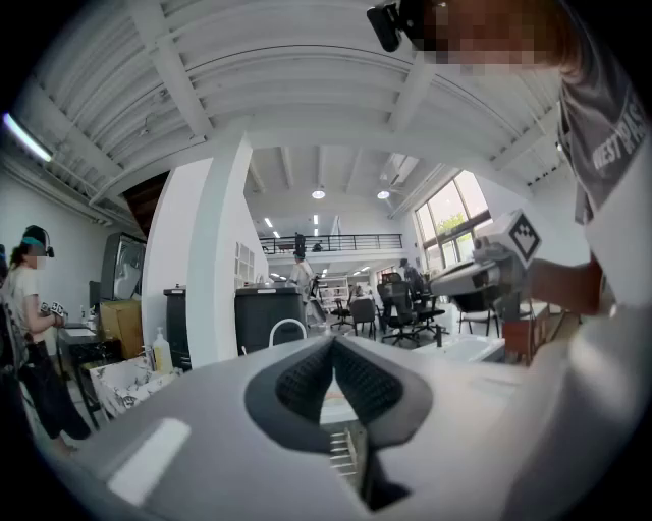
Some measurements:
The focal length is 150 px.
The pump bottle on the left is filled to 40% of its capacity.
> Next: the spot at <305, 188> or the point at <287, 320>, which is closer to the camera?
The point at <287, 320>
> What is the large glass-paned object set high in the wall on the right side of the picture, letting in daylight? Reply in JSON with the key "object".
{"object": "window"}
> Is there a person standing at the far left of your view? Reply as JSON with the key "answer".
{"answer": "yes"}
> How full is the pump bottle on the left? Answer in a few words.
40% full
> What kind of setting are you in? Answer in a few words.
A large, white indoor workspace
